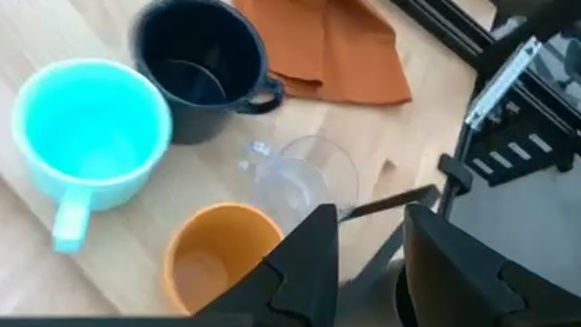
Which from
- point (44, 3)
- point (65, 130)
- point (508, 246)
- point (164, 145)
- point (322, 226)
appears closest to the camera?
point (322, 226)

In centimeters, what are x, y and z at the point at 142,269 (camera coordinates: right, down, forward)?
(-11.2, 8.1, 35.6)

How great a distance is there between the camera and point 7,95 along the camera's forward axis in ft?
1.19

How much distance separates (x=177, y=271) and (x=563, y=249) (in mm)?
1982

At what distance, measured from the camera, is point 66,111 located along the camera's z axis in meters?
0.33

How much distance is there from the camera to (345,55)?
0.57 metres

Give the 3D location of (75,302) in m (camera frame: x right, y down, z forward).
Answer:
(-0.168, 0.109, 0.369)

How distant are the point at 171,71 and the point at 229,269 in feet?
0.62

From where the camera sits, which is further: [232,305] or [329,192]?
[329,192]

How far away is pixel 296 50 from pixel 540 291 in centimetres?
49.3

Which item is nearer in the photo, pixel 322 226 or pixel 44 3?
pixel 322 226

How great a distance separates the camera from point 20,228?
371mm

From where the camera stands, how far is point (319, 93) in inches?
20.83

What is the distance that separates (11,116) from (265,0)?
297 mm

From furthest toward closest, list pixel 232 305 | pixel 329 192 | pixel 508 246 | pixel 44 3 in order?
1. pixel 508 246
2. pixel 329 192
3. pixel 44 3
4. pixel 232 305

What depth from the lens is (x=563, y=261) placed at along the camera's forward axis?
1817 mm

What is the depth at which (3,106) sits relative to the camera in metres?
0.36

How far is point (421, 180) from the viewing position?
555mm

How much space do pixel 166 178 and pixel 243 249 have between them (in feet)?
0.34

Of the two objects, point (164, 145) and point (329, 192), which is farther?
point (329, 192)

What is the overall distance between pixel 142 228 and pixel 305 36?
0.30 metres

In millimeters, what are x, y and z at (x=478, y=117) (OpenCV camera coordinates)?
(274, -66, 628)

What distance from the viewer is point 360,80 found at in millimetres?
561
